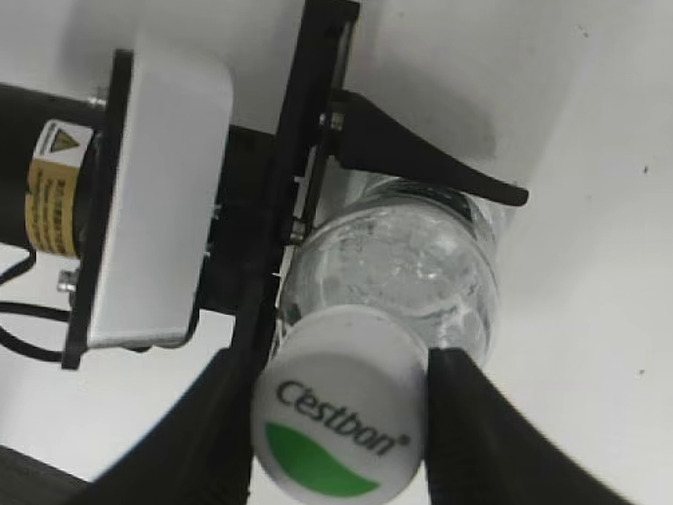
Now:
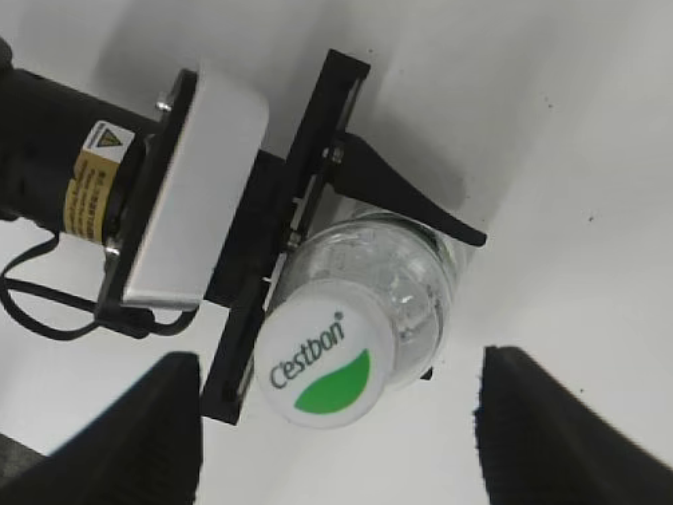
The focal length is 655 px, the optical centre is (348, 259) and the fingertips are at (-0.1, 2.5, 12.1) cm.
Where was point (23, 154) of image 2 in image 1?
out of view
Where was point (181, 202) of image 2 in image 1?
[138, 221]
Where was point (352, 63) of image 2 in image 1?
[337, 4]
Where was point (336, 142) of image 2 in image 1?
[333, 105]
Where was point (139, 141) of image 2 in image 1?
[93, 141]
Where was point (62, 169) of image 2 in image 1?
[14, 183]
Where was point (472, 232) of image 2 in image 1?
[511, 190]
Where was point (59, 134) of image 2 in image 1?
[3, 144]
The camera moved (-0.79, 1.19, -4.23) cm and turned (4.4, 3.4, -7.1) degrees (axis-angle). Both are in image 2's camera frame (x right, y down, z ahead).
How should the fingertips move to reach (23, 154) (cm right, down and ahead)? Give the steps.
Same point in image 1: out of view, so can't triangulate
Depth by eye ~ 24.5 cm
Right of the camera ~ -12.0 cm
Down from the camera ~ -3.9 cm
Offset = (right, down, depth) - fingertips = (-12.0, -3.9, 24.5) - (-0.1, 2.5, 12.1) = (-11.9, -6.4, 12.4) cm
If I closed now, would that point be between the fingertips? no
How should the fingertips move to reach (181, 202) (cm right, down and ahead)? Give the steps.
Same point in image 1: (138, 221)
Lens distortion: small
Corrected for the turn = (138, 221) rotated by (-4.4, -3.4, 7.1) degrees = (98, 242)
Disparity in x = 98 - 181 = -83 px
Pixels from centre = 98 - 348 = -250 px
Depth = (focal length * move right - pixels from centre * move ahead) / disparity = (655 * (-0.79) - (-250) * (-4.23)) / (-83) = (-517.45 - 1057.5) / (-83) = -1574.95 / (-83) = 19.0 cm
Right of the camera = (x - centre x) * depth / focal length = (181 - 348) * 19.0 / 655 = -4.8 cm
Down from the camera = (y - centre y) * depth / focal length = (202 - 259) * 19.0 / 655 = -1.7 cm
Offset = (right, down, depth) - fingertips = (-4.8, -1.7, 19.0) - (-0.1, 2.5, 12.1) = (-4.7, -4.2, 6.9) cm
If I closed now, would that point be between the fingertips? no
